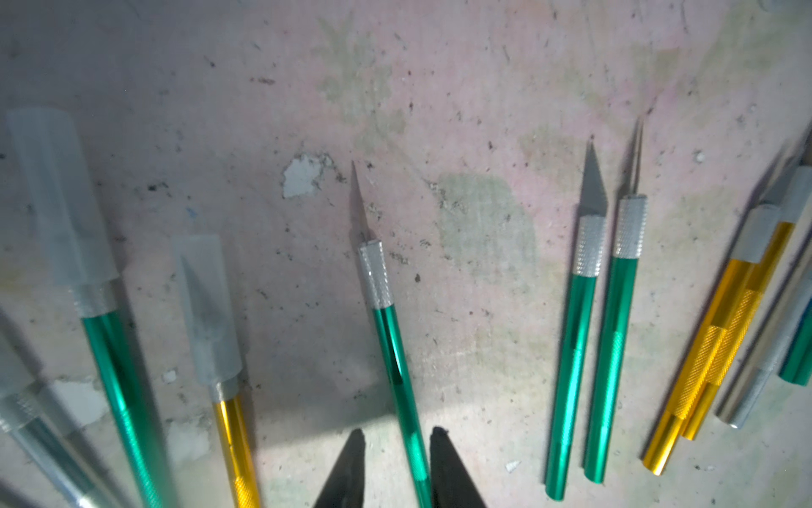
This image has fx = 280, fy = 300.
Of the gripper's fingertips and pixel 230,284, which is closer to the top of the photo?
pixel 230,284
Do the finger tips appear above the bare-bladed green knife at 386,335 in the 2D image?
no
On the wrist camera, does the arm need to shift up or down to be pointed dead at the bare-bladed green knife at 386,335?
up
